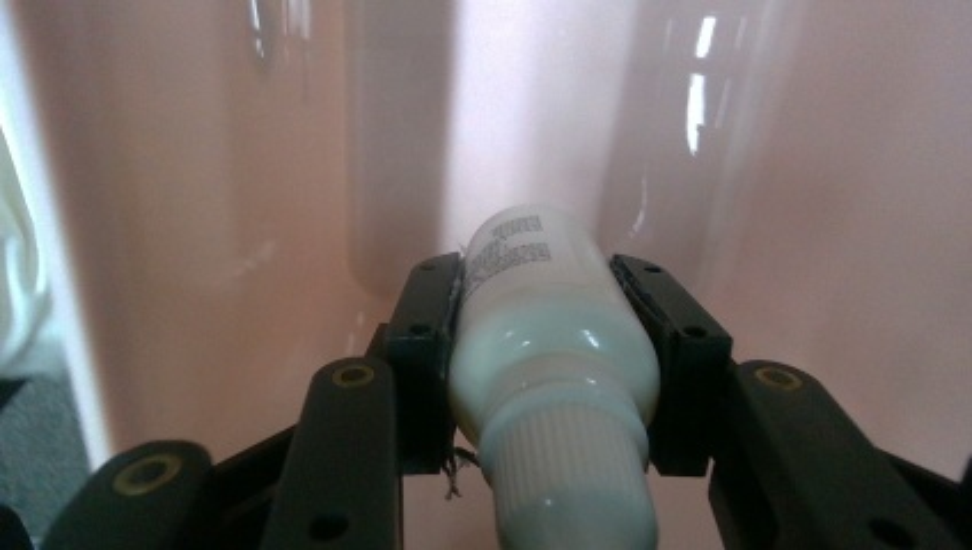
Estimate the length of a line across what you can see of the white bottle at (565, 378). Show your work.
Actual span ≈ 3.1 cm
Edge pixels: (450, 378), (656, 378)
Span in pixels = 656 - 450 = 206 px
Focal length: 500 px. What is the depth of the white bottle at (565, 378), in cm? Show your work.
Depth = focal length · actual span / span in pixels = 500 · 3.1 / 206 = 7.5 cm
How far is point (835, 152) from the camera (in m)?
0.181
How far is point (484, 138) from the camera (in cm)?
17.7
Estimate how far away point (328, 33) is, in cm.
16.2
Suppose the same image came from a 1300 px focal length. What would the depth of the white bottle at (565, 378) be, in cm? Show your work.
Depth = focal length · actual span / span in pixels = 1300 · 3.1 / 206 = 19.6 cm
